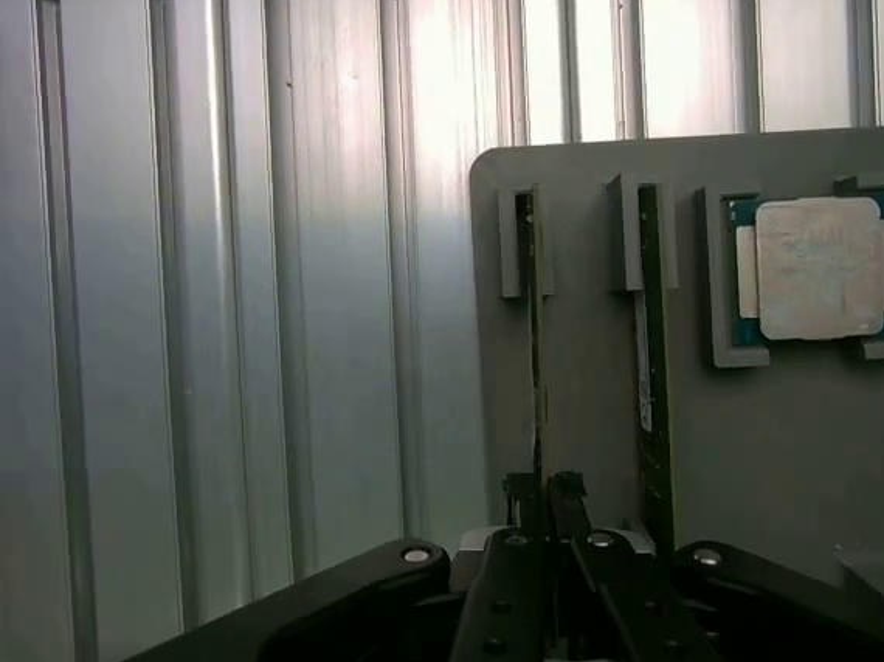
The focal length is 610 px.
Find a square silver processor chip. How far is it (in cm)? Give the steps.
Location: (822, 278)
Edges: (824, 197), (824, 338)
Size in the image = 338 - 197 = 141 px
True size ≈ 4.4 cm
Depth = focal length * true size / size in the image = 610 * 4.4 / 141 = 19.0 cm
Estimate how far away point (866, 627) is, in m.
0.078
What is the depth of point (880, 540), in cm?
20.2
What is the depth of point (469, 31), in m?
0.209
